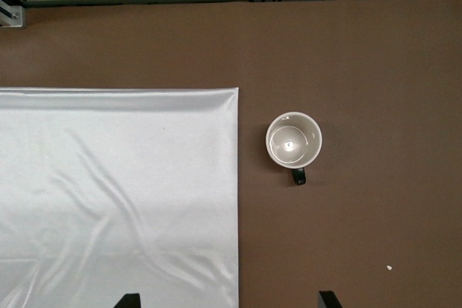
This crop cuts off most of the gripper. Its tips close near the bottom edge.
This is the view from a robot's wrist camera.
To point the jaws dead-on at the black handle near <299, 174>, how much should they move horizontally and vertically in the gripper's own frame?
Right by 108 mm, up by 37 mm
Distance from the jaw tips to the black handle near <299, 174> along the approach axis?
418 mm
